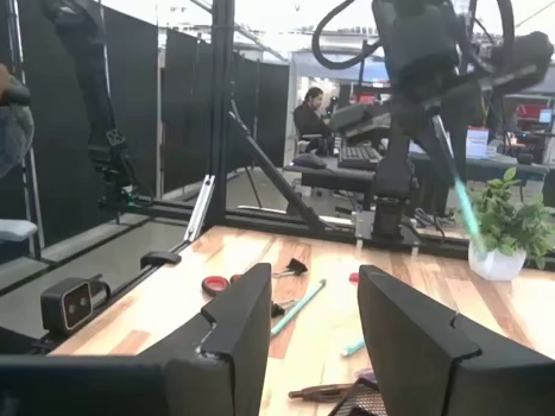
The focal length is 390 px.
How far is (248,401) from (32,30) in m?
2.57

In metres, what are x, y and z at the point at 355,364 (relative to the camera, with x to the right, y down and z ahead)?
(0.085, 0.169, 0.413)

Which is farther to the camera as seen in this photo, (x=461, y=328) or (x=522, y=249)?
(x=522, y=249)

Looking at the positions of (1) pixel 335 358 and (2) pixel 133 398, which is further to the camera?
(1) pixel 335 358

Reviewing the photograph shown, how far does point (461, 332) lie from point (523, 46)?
33.0 centimetres

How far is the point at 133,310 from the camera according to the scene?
1.590 feet

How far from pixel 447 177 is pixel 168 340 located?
12.82 inches

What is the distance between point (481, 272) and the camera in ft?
2.17

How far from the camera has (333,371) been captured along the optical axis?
39.8 cm

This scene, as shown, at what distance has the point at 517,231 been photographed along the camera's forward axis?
601 millimetres

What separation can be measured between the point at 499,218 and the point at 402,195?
6.74 inches

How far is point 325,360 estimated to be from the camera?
1.359 feet

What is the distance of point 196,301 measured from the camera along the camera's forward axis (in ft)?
1.70

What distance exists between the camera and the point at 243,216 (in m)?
0.86

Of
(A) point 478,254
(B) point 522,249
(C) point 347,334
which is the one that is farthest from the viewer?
(A) point 478,254

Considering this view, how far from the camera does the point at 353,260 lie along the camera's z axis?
696 mm

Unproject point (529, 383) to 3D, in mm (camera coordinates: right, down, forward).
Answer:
(29, 20, 43)

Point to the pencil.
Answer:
[470,215]
